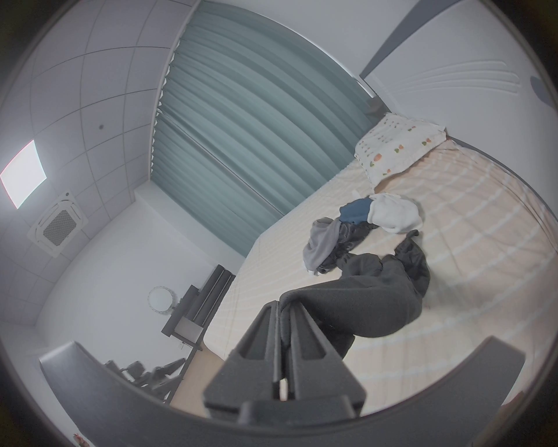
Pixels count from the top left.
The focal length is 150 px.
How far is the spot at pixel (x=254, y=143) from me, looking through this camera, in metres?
Approximately 1.623 m
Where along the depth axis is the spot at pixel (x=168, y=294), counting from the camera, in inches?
Approximately 92.0 in
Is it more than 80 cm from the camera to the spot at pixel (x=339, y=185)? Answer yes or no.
Yes
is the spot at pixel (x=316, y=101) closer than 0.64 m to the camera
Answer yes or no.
No
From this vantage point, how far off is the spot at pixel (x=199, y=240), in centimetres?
Approximately 285.4 cm
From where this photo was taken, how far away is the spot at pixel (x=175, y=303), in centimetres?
Approximately 234.9 cm
